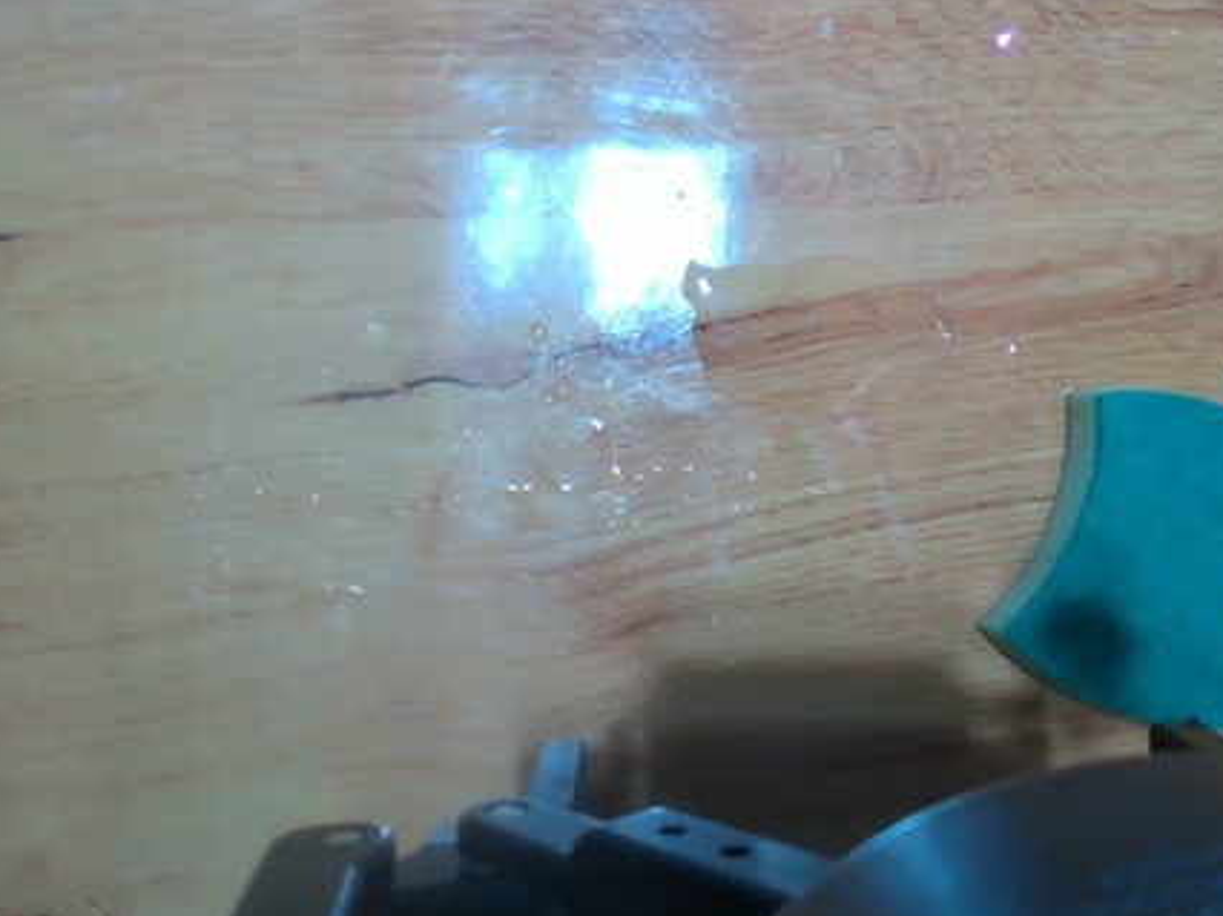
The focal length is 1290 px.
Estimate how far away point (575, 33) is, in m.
0.423
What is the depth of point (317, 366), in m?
0.426
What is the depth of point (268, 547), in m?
0.428
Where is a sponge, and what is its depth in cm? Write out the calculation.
Location: (1189, 495)
Endpoints: (1097, 707), (1214, 405)
Size in pixels = sqrt((1214 - 1097)^2 + (707 - 405)^2) = 324 px
Actual size ≈ 9.9 cm
Depth = focal length * actual size / size in pixels = 1290 * 9.9 / 324 = 39.4 cm
